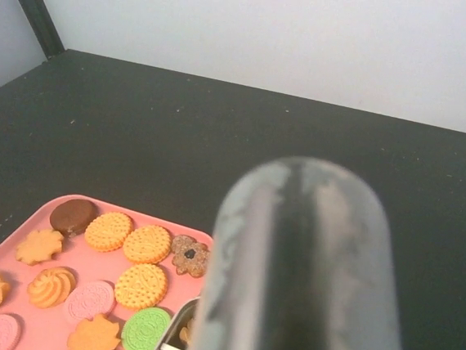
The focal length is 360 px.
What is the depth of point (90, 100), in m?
0.574
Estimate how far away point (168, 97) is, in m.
0.582
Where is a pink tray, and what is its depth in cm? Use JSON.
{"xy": [47, 329], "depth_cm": 31.0}
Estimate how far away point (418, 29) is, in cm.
46.8
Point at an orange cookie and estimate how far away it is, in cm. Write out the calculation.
Pixel: (109, 228)
Edges: (95, 250), (119, 213)
Span in pixels = √((119 - 95)² + (250 - 213)²) = 44 px
Actual span ≈ 4.7 cm
Depth = focal length × actual span / span in pixels = 360 × 4.7 / 44 = 38.5 cm
